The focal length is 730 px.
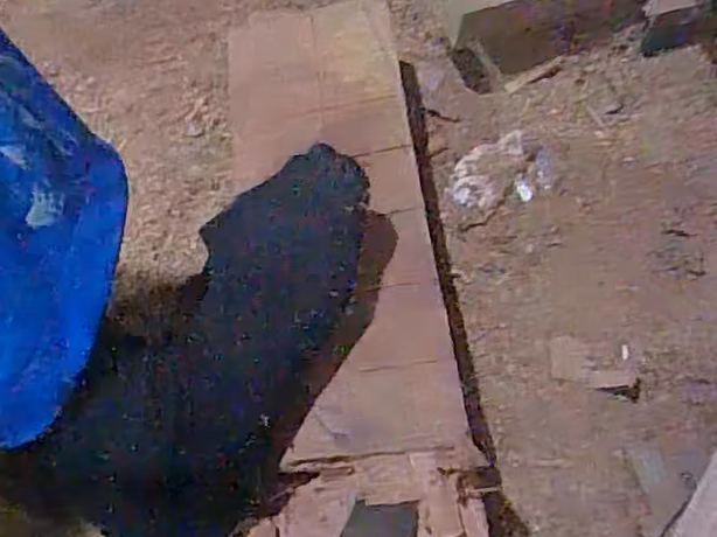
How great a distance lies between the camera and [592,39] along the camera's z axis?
23.22 inches

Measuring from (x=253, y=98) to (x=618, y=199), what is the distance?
0.927 ft

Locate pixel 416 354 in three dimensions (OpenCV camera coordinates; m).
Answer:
(0.032, 0.048, 0.407)

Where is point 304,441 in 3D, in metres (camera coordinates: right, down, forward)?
(-0.029, 0.094, 0.392)

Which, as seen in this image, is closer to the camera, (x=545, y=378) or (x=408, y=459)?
(x=408, y=459)

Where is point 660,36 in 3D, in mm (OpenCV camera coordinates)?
(249, -191, 598)

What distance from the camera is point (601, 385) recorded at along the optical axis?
46.5 centimetres

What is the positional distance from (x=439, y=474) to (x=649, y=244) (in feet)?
0.853

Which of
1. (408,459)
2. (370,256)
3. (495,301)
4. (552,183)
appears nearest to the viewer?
(408,459)

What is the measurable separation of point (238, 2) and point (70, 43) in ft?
0.462

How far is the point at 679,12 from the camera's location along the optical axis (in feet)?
1.941

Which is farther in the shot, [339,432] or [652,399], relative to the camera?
[652,399]

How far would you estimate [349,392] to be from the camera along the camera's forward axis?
40.0 centimetres

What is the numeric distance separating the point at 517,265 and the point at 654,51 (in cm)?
24.8

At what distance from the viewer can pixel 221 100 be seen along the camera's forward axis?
55.5 cm

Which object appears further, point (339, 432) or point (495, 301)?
point (495, 301)

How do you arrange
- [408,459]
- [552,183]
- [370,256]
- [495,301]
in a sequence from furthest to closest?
1. [552,183]
2. [495,301]
3. [370,256]
4. [408,459]

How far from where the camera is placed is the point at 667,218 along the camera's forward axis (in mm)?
541

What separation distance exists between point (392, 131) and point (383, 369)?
16.3 cm

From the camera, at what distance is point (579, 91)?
58.6 cm

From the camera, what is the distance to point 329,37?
0.527m

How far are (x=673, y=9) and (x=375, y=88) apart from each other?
0.909 feet

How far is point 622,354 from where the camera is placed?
476mm
